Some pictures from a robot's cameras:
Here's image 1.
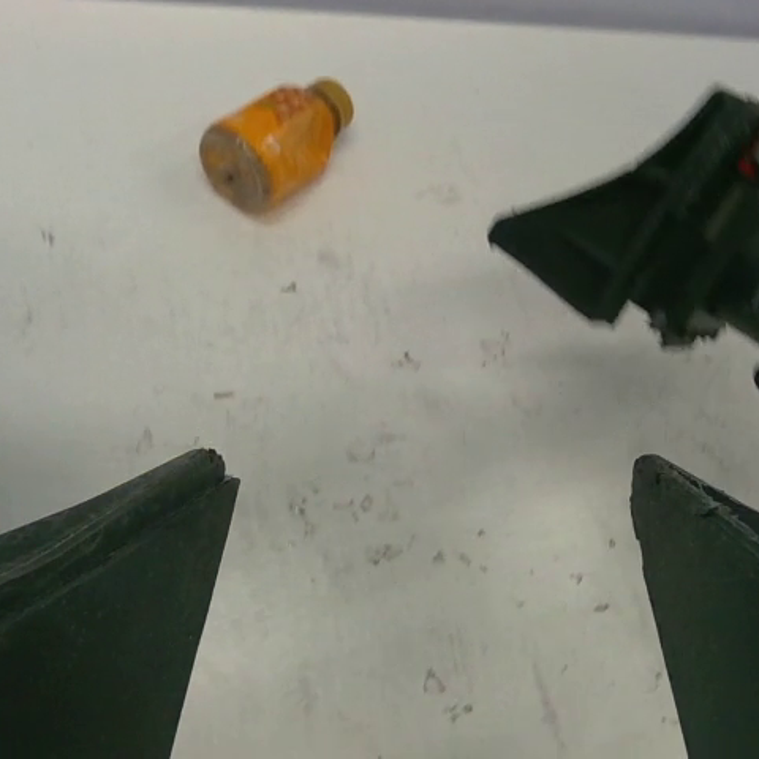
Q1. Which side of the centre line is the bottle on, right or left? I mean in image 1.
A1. left

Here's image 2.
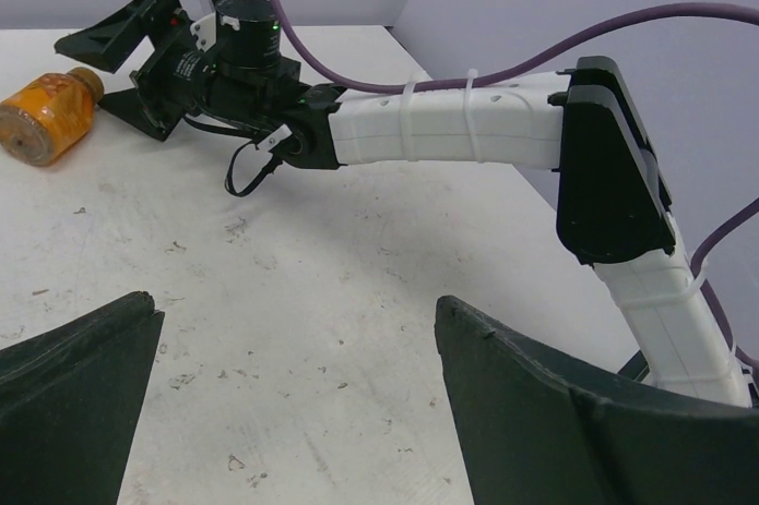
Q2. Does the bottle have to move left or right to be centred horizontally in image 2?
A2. right

